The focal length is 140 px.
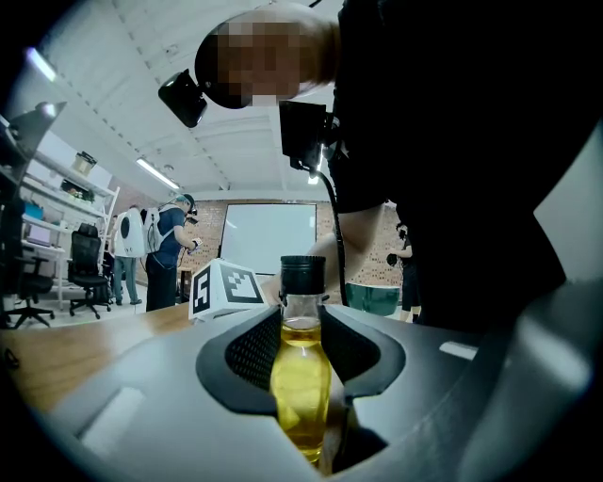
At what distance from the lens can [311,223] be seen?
5.618ft

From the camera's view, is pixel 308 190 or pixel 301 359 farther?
pixel 308 190

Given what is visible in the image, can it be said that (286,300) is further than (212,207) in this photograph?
No

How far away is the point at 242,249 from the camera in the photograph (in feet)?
5.25

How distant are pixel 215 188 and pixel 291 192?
79.65 inches

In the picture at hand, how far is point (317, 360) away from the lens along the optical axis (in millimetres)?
75

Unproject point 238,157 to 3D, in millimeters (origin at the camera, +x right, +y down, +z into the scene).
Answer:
(-1229, -1592, 2446)

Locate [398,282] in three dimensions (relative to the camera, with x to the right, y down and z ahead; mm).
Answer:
(2297, 1060, 2929)

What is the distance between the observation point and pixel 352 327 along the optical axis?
70 mm

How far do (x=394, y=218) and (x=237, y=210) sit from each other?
3.60 metres

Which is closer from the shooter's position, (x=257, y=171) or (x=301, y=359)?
(x=301, y=359)

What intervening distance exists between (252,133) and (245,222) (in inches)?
59.43

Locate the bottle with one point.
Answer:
(302, 395)

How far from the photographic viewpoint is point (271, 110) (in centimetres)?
138.3

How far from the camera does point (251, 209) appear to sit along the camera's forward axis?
1.73m

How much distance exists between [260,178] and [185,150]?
1.72 m

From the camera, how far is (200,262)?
109.79 inches

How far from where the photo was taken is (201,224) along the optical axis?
3010 mm
